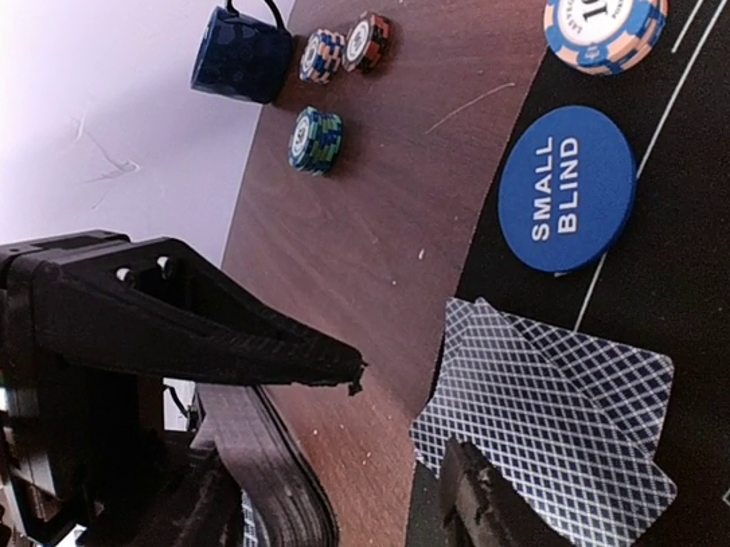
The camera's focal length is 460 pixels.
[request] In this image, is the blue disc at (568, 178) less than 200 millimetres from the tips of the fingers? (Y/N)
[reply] Y
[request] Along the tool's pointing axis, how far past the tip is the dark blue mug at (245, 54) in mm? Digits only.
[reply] 374
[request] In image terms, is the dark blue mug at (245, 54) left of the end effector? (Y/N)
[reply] Y
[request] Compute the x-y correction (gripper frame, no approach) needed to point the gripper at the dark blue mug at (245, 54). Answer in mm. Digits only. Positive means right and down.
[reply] [-90, -70]
